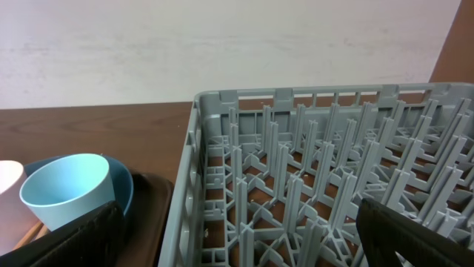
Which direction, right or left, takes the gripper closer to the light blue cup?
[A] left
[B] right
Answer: [A] left
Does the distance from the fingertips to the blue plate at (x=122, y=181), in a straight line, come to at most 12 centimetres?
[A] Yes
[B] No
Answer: [B] No
